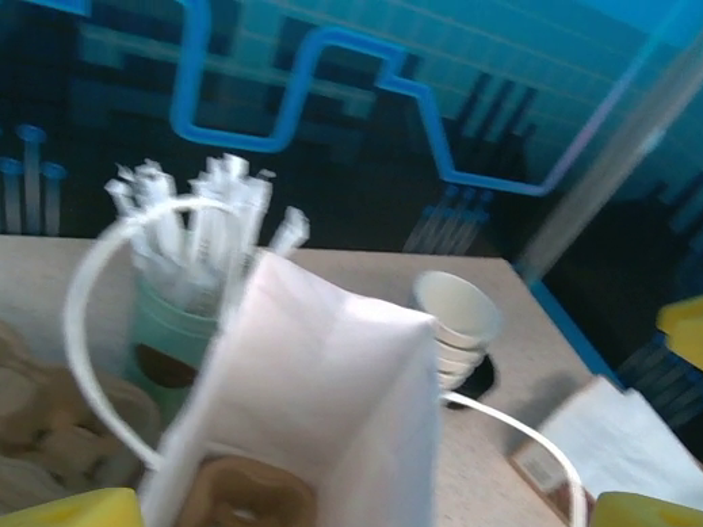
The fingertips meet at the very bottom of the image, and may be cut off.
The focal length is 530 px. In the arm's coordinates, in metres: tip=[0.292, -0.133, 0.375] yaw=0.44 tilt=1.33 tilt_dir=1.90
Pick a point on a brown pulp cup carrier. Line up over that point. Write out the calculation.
Brown pulp cup carrier: pixel (3, 409)
Spot straight below the gripper: below the image
Error right in the image ≈ -0.149 m
Error up in the image ≈ 0.173 m
Image right, in the arm's axes = (cos(yaw), sin(yaw)) = (cos(0.44), sin(0.44)) = (0.905, 0.426)
Image up, in the arm's axes = (-sin(yaw), cos(yaw)) = (-0.426, 0.905)
Move = error right * image right + error up * image up = -0.149 * (0.905, 0.426) + 0.173 * (-0.426, 0.905) = (-0.209, 0.093) m
Goal = tip + move = (0.292, -0.133) + (-0.209, 0.093) = (0.083, -0.040) m
Length of the move = sqrt((-0.209)^2 + 0.093^2) = 0.229 m
Lined up to begin with (within 0.02 m)? 0.229 >= 0.02, so no
